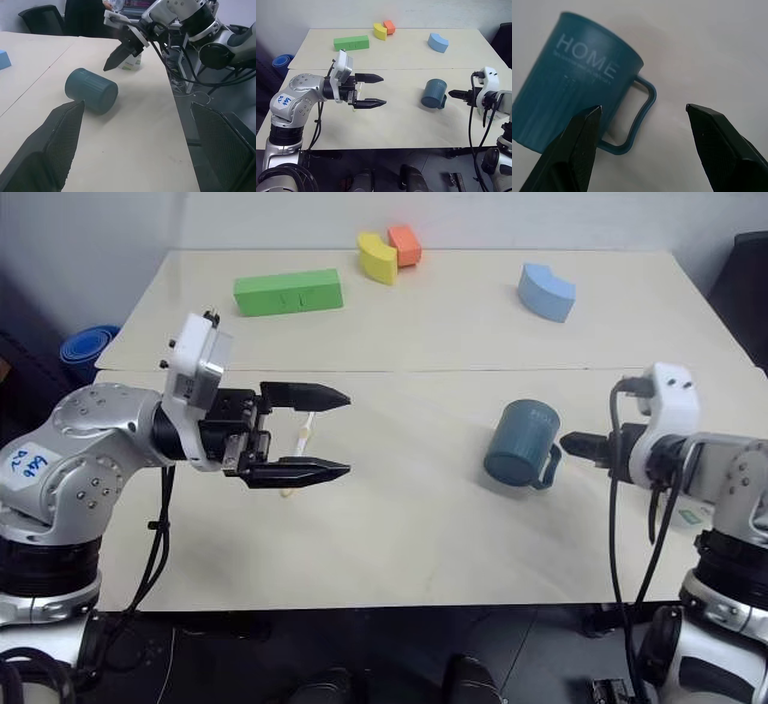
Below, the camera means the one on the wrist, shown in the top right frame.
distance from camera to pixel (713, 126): 7.0 centimetres
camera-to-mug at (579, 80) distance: 10.1 centimetres
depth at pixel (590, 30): 10.1 centimetres
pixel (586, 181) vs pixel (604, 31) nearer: pixel (586, 181)
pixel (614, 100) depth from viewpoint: 11.8 centimetres
